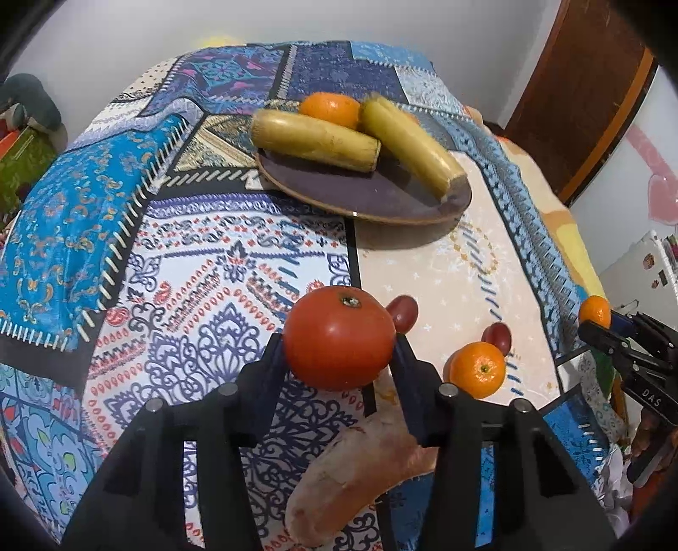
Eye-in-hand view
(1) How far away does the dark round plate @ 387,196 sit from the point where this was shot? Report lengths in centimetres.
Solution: I'd say 20.3 centimetres.
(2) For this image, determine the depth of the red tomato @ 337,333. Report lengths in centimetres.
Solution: Maybe 9.4 centimetres.
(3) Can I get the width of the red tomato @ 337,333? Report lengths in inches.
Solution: Best guess: 1.8 inches.
